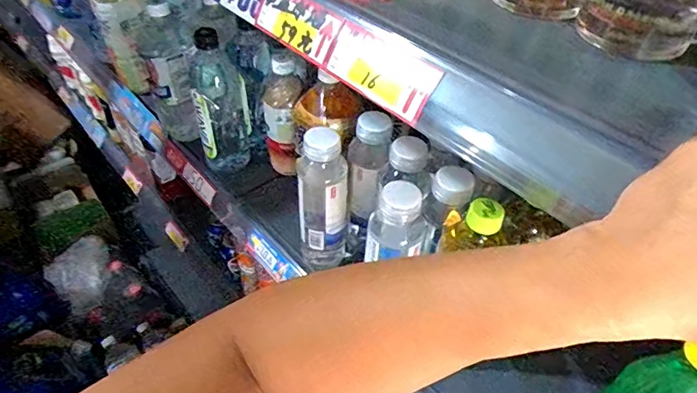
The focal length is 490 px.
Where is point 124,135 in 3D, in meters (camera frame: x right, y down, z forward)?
(-0.562, -0.153, 1.233)

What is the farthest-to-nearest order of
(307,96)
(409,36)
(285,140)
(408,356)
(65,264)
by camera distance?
(65,264) → (285,140) → (307,96) → (409,36) → (408,356)

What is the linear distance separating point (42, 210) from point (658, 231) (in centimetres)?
165.4

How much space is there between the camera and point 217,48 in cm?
69.1

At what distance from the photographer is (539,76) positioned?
368 millimetres

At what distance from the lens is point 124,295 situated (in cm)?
131.7

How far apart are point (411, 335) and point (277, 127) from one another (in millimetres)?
497

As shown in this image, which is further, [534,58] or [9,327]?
[9,327]

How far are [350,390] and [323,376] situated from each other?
0.02 metres

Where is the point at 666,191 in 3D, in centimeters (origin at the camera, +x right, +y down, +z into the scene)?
(13.1, -0.2, 20.3)

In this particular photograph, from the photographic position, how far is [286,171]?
2.553 feet

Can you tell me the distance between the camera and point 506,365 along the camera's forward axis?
559mm

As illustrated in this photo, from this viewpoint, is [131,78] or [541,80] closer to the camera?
[541,80]

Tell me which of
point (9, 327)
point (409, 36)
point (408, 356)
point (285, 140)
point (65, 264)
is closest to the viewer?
point (408, 356)

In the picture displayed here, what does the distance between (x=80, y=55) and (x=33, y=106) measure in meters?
0.51

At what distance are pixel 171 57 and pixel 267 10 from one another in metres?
0.38

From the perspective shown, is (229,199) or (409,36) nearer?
(409,36)

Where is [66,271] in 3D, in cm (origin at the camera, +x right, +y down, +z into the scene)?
(-76.0, 20.3, 132.3)

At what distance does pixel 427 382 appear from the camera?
26.4 cm

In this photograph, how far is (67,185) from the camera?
155.3cm

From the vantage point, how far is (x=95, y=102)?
128.3cm

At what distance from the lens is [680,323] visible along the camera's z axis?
0.19 m

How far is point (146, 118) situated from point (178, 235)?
1.117 ft
